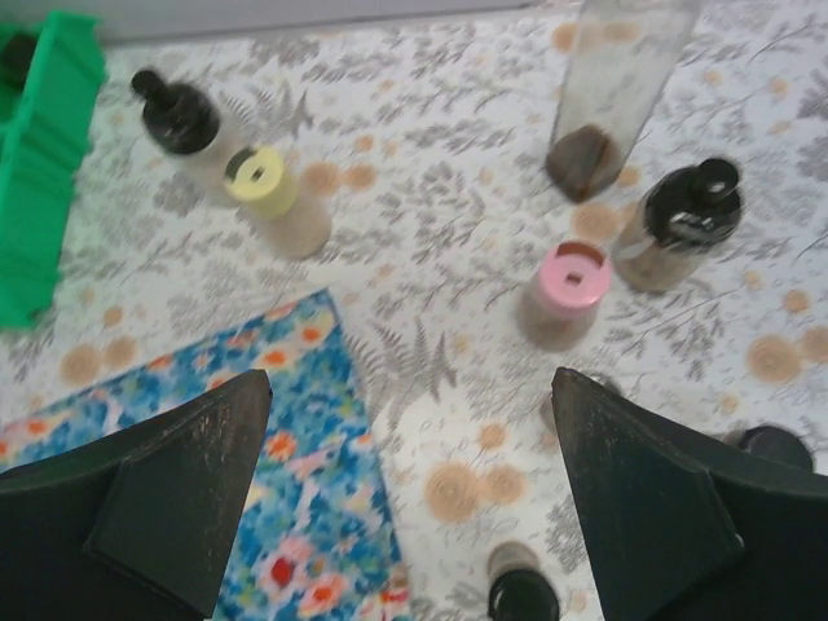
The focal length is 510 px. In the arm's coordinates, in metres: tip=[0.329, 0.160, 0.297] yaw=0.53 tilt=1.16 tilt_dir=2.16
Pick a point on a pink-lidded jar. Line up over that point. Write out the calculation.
Pink-lidded jar: at (564, 294)
Going straight down, the gripper lands at: (459, 436)
Gap right in the picture ≈ 0.076 m
Gap up in the picture ≈ 0.084 m
Picture right, in the arm's axes = (cos(yaw), sin(yaw)) = (cos(0.53), sin(0.53)) = (0.863, 0.506)
Picture up, in the arm's axes = (-sin(yaw), cos(yaw)) = (-0.506, 0.863)
Move = gap right × picture right + gap up × picture up = 0.076 × (0.863, 0.506) + 0.084 × (-0.506, 0.863) = (0.023, 0.111) m
Target = tip + move = (0.329, 0.160) + (0.023, 0.111) = (0.352, 0.271) m
Distance to move = √(0.023² + 0.111²) = 0.113 m
Lined up before the move (within 0.02 m)? 0.113 ≥ 0.02, so no
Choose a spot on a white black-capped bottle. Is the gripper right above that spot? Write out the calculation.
White black-capped bottle: at (183, 119)
Going straight down, the gripper lands at: (459, 436)
Gap right in the picture ≈ -0.205 m
Gap up in the picture ≈ 0.237 m
Picture right, in the arm's axes = (cos(yaw), sin(yaw)) = (cos(0.53), sin(0.53)) = (0.863, 0.506)
Picture up, in the arm's axes = (-sin(yaw), cos(yaw)) = (-0.506, 0.863)
Move = gap right × picture right + gap up × picture up = -0.205 × (0.863, 0.506) + 0.237 × (-0.506, 0.863) = (-0.297, 0.101) m
Target = tip + move = (0.329, 0.160) + (-0.297, 0.101) = (0.032, 0.261) m
Distance to move = √((-0.297)² + 0.101²) = 0.314 m
Lined up (within 0.02 m)? 0.314 ≥ 0.02, so no
